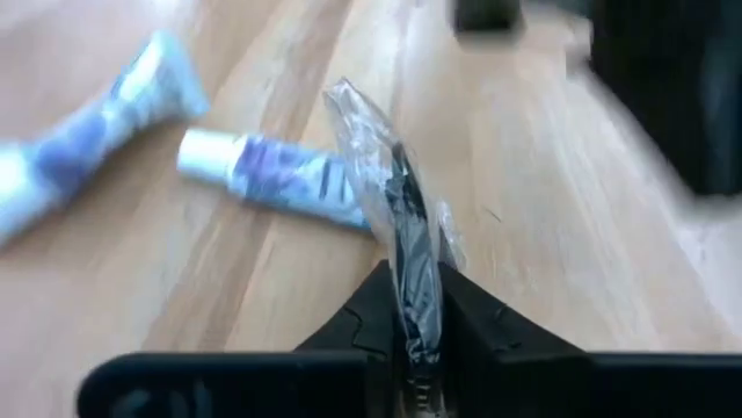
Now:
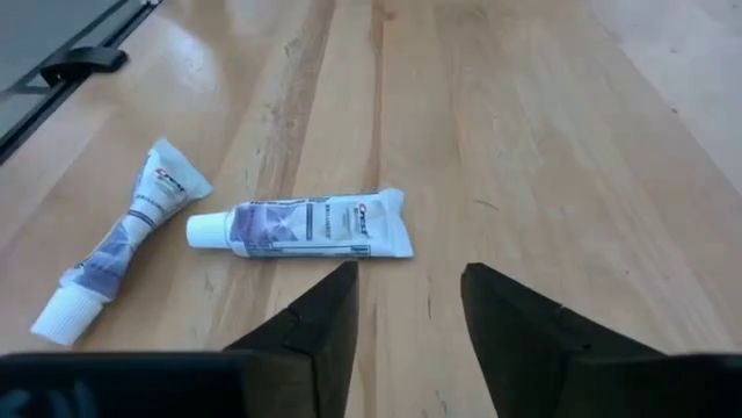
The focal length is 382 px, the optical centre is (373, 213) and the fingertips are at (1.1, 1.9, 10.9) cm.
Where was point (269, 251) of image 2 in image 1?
[272, 198]
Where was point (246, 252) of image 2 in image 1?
[245, 192]
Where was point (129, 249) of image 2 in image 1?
[106, 145]
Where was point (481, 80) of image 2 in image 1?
[497, 95]
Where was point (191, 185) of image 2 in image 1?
[190, 97]
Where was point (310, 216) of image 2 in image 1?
[326, 175]
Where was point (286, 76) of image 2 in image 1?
[307, 19]
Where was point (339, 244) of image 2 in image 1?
[350, 213]
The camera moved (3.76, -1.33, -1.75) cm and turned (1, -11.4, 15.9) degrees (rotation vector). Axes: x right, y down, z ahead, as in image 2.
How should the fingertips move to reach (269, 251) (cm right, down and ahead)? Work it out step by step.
Match in image 1: (272, 198)
Lens distortion: small
With the camera's turn undone = (272, 198) rotated by (-1, 11.4, -15.9) degrees = (350, 222)
Disparity in x = 350 - 269 = 81 px
Pixels from centre = 350 - 373 = -23 px
Depth = (focal length * move right - pixels from centre * move ahead) / disparity = (382 * 3.76 - (-23) * (-1.75)) / 81 = (1436.32 - 40.25) / 81 = 1396.07 / 81 = 17.2 cm
Right of the camera = (x - centre x) * depth / focal length = (269 - 373) * 17.2 / 382 = -4.7 cm
Down from the camera = (y - centre y) * depth / focal length = (251 - 213) * 17.2 / 382 = 1.7 cm
Offset = (right, down, depth) - fingertips = (-4.7, 1.7, 17.2) - (1.1, 1.9, 10.9) = (-5.8, -0.2, 6.3) cm
Between the fingers? no
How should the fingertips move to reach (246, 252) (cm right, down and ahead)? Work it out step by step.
Match in image 1: (245, 192)
Lens distortion: small
With the camera's turn undone = (245, 192) rotated by (-1, 11.4, -15.9) degrees = (324, 223)
Disparity in x = 324 - 246 = 78 px
Pixels from centre = 324 - 373 = -49 px
Depth = (focal length * move right - pixels from centre * move ahead) / disparity = (382 * 3.76 - (-49) * (-1.75)) / 78 = (1436.32 - 85.75) / 78 = 1350.57 / 78 = 17.3 cm
Right of the camera = (x - centre x) * depth / focal length = (246 - 373) * 17.3 / 382 = -5.8 cm
Down from the camera = (y - centre y) * depth / focal length = (252 - 213) * 17.3 / 382 = 1.8 cm
Offset = (right, down, depth) - fingertips = (-5.8, 1.8, 17.3) - (1.1, 1.9, 10.9) = (-6.9, -0.1, 6.4) cm
Between the fingers? no
